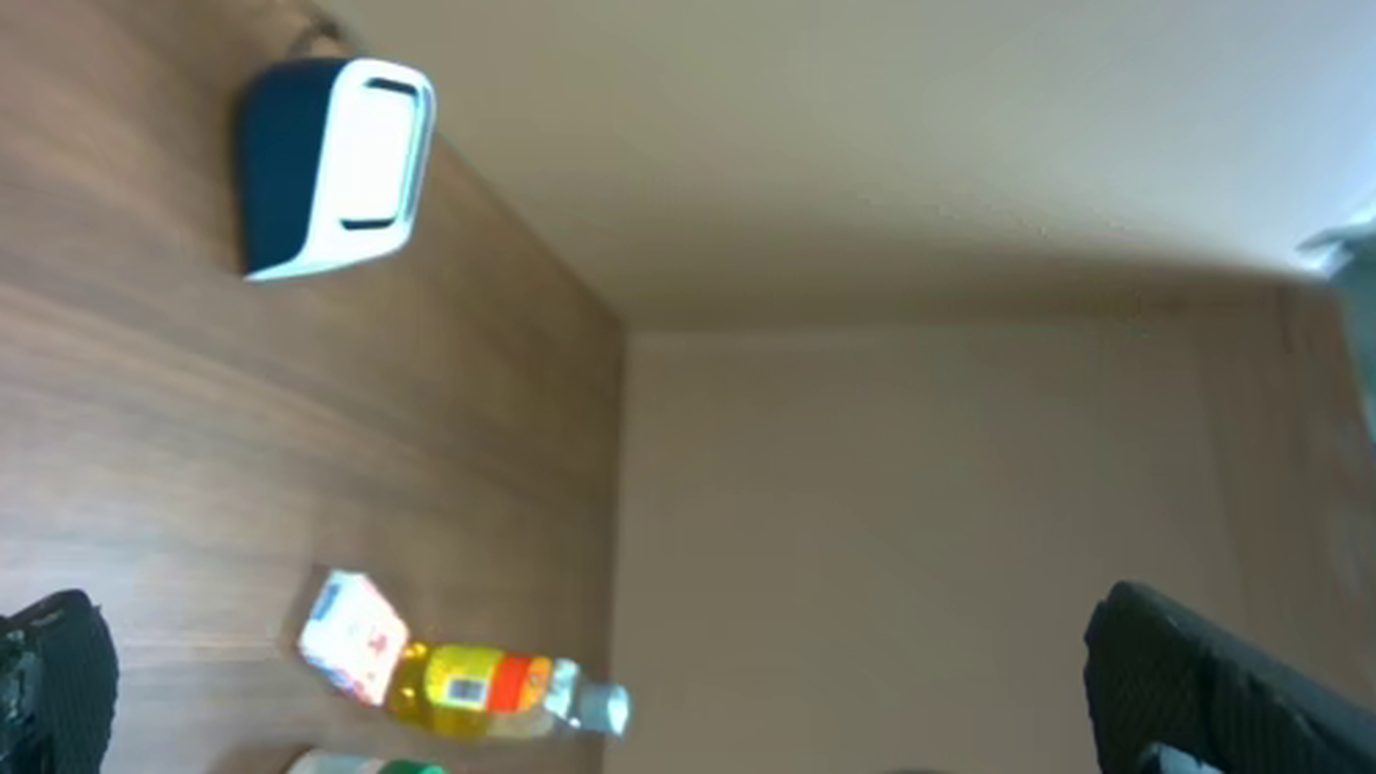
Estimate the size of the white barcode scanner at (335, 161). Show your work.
Physical size ≈ 11.0 cm
Edge pixels: (335, 59), (335, 266)
Apparent size = 266 − 59 = 207 px
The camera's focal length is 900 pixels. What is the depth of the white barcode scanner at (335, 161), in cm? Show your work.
Distance from the camera = focal length × physical size ÷ apparent size = 900 × 11.0 ÷ 207 = 47.8 cm
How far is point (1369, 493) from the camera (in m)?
0.853
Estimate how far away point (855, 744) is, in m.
0.945
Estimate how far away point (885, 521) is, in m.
1.005
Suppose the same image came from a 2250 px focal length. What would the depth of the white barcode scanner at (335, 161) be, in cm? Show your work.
Distance from the camera = focal length × physical size ÷ apparent size = 2250 × 11.0 ÷ 207 = 119.6 cm
